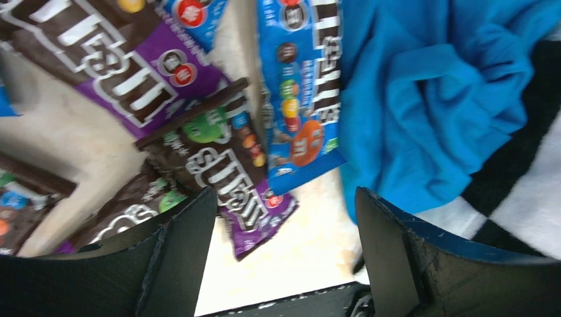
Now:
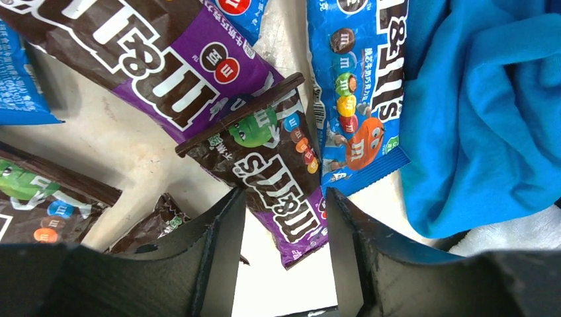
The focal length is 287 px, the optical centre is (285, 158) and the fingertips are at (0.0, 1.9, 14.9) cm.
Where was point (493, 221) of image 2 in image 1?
[414, 211]
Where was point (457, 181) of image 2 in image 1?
[384, 177]
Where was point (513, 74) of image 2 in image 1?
[423, 89]
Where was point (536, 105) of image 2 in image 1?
[438, 114]
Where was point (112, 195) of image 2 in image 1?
[67, 188]
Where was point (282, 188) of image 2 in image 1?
[232, 181]
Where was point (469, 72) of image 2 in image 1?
[388, 85]
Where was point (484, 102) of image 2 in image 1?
[401, 110]
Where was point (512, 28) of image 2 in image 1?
[417, 53]
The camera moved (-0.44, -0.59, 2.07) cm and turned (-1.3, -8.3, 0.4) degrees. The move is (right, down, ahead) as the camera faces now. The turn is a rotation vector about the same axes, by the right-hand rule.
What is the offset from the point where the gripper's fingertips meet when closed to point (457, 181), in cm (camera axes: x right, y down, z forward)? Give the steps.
Same point in image 1: (384, 177)
Lens distortion: small
Corrected for the turn = (384, 177) rotated by (1.3, 8.3, -0.4) degrees = (433, 171)
Shift in x = 433 - 457 = -24 px
Pixels from centre = 433 - 285 = 148 px
Depth = (focal length * move right - pixels from centre * move ahead) / shift = (287 * (-0.44) - 148 * 2.07) / (-24) = (-126.28 - 306.36) / (-24) = -432.64 / (-24) = 18.0 cm
Right of the camera = (x - centre x) * depth / focal length = (457 - 285) * 18.0 / 287 = 10.8 cm
Down from the camera = (y - centre y) * depth / focal length = (181 - 158) * 18.0 / 287 = 1.4 cm
Offset = (right, down, depth) - fingertips = (10.8, 1.4, 18.0) - (0.0, 1.9, 14.9) = (10.8, -0.5, 3.1) cm
Between the fingers? no
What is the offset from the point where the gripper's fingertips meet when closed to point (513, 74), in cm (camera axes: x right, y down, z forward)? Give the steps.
Same point in image 1: (423, 89)
Lens distortion: small
Corrected for the turn = (423, 89) rotated by (1.3, 8.3, -0.4) degrees = (479, 75)
Shift in x = 479 - 513 = -34 px
Pixels from centre = 479 - 285 = 194 px
Depth = (focal length * move right - pixels from centre * move ahead) / shift = (287 * (-0.44) - 194 * 2.07) / (-34) = (-126.28 - 401.58) / (-34) = -527.86 / (-34) = 15.5 cm
Right of the camera: about 12.5 cm
Down from the camera: about -4.6 cm
Offset = (right, down, depth) - fingertips = (12.5, -4.6, 15.5) - (0.0, 1.9, 14.9) = (12.5, -6.5, 0.6) cm
Between the fingers? no
